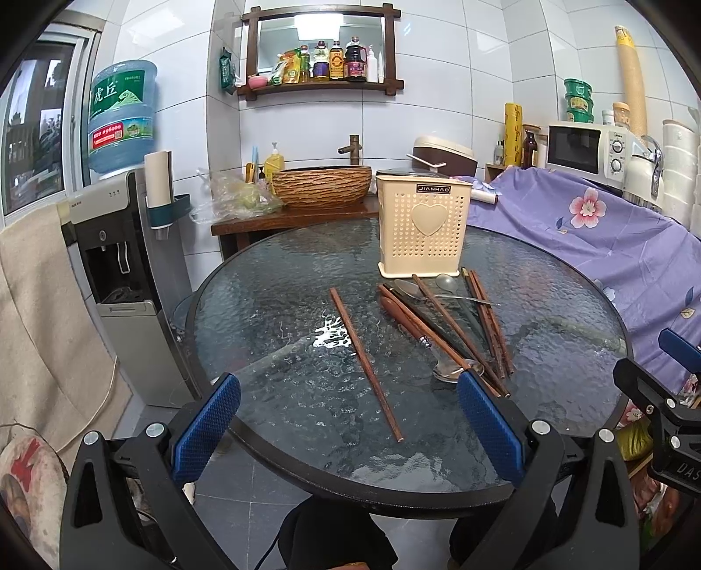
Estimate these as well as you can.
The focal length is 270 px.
The camera's distance to the point at (306, 488) comes out to 15 cm.
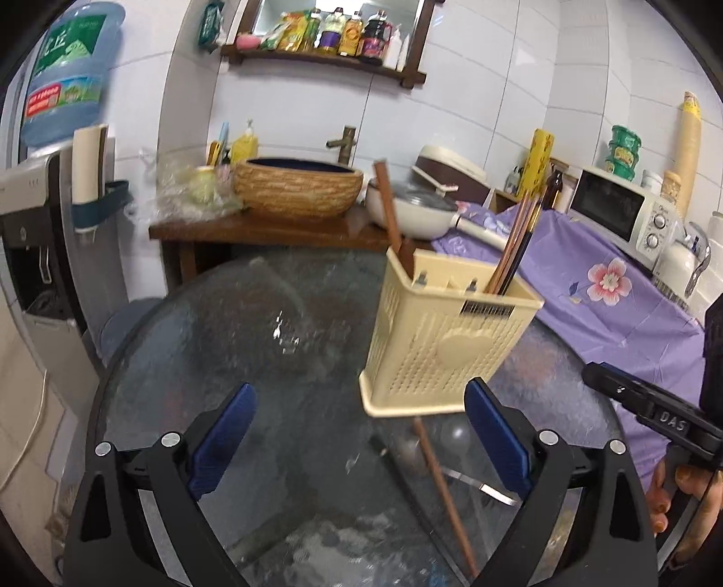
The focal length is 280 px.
The camera's distance to the point at (238, 483) comes out to 18 cm.
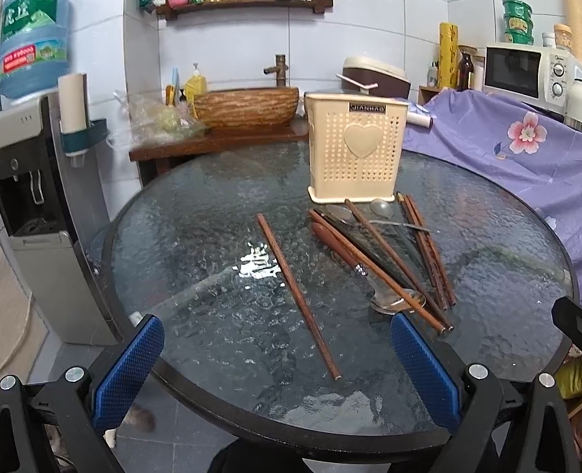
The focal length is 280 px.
The camera's distance to the point at (182, 200) comes out to 43 cm.
